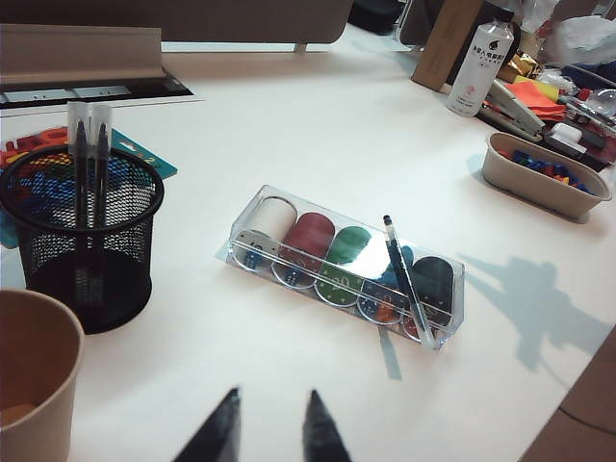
How far back from the lens is point [64, 420] (centimetres)?
Approx. 20.3 centimeters
Which of these two is further from the camera: point [238, 430], point [186, 243]?
Point [186, 243]
What distance separates point [64, 420] from point [497, 29] (centimetres)?
Approx. 82.6 centimeters
Is point [423, 437] nearer the camera than point [497, 29] is? Answer yes or no.
Yes
Please report the distance between the lens and point [80, 307]. Answer in centimetres.
Approx. 28.8 centimeters
Range to point [384, 342] (centimetres)?
Approx. 36.7 centimeters
How much is the distance from point [423, 437] to point [80, 307] (centimetres)?
Approx. 25.1 centimeters
Distance from point [186, 243] to point [384, 342] (centimetres)?
Approx. 19.4 centimeters
